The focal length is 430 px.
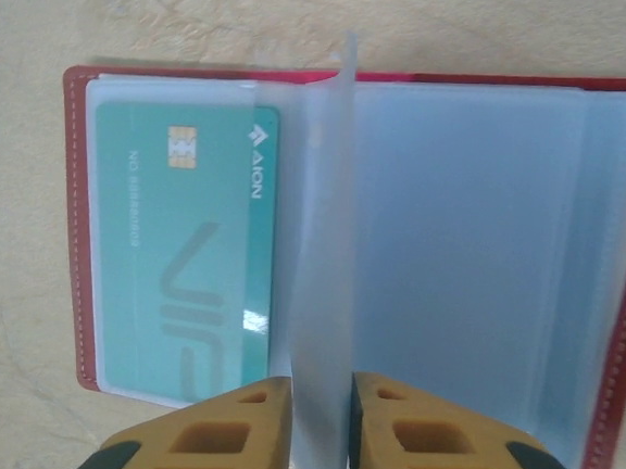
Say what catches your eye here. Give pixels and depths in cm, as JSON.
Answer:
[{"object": "teal VIP card", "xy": [182, 253], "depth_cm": 12.3}]

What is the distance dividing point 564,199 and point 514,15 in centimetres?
4.4

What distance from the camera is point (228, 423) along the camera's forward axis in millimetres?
71

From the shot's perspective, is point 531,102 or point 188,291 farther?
point 188,291

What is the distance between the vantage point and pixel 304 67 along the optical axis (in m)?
0.114

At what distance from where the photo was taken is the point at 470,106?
0.096m

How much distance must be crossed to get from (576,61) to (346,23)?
5.5 centimetres

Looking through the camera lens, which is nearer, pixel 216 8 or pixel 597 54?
pixel 597 54

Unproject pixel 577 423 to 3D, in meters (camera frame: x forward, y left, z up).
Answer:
(0.102, -0.065, -0.046)

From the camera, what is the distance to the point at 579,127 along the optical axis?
0.090 metres

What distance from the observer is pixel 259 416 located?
0.236ft

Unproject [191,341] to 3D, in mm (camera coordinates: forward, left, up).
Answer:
(127, 36, -32)

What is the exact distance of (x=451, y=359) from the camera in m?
0.107

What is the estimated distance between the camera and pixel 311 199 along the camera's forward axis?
0.357ft

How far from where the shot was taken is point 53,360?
0.157 meters

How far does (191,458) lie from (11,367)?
14.5cm

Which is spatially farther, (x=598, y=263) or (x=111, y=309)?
(x=111, y=309)

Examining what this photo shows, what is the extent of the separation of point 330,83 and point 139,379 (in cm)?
10.6
